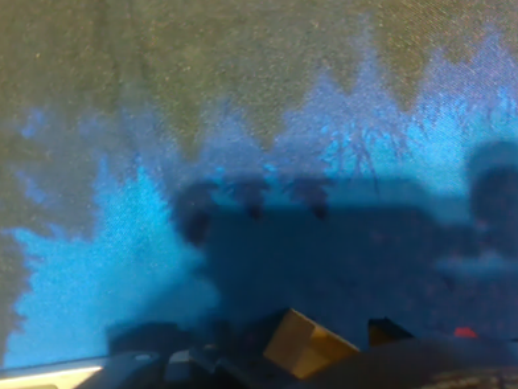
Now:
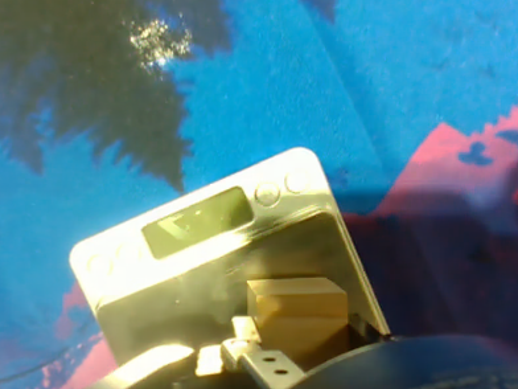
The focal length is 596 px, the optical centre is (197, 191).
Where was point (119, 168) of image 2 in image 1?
out of view
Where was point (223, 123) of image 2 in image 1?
[63, 309]
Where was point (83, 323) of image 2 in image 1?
out of view
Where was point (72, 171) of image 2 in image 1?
out of view
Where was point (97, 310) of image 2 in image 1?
out of view
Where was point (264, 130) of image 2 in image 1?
[103, 326]
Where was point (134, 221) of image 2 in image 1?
out of view
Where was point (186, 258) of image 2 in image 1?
out of view
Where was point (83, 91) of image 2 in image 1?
out of view
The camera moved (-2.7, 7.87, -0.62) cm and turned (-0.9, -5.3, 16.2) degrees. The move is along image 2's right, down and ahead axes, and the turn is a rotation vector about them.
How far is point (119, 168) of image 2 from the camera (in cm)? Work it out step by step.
Match in image 1: out of view, so can't triangulate
Depth by eye ≈ 24.4 cm
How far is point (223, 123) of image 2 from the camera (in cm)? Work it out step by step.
Match in image 1: (63, 309)
Lens distortion: small
Corrected for the turn = (63, 309) rotated by (0.9, 5.3, -16.2) degrees = (156, 322)
Shift in y = 322 − 123 = 199 px
Pixels from centre = 322 − 191 = 131 px
Depth = (focal length × move down − pixels from centre × move ahead) / shift = (596 × 7.87 − 131 × (-0.62)) / 199 = (4690.52 − (-81.22)) / 199 = 4771.74 / 199 = 24.0 cm
